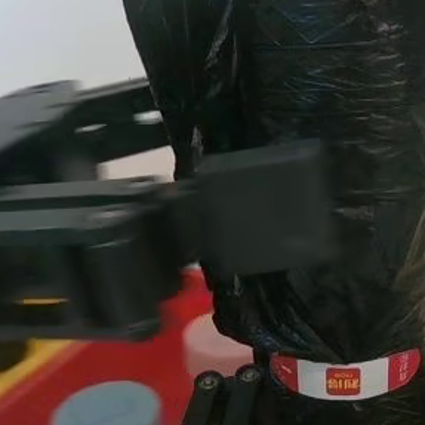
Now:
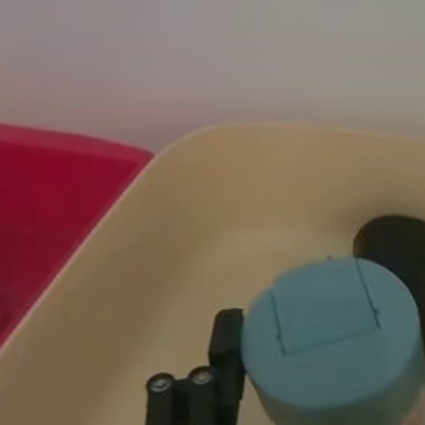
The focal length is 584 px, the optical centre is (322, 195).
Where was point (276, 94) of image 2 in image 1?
out of view
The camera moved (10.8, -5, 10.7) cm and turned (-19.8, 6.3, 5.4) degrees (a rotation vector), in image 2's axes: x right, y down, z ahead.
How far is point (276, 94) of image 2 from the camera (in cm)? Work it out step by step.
Match in image 1: out of view, so can't triangulate
Depth by eye ≈ 34.9 cm
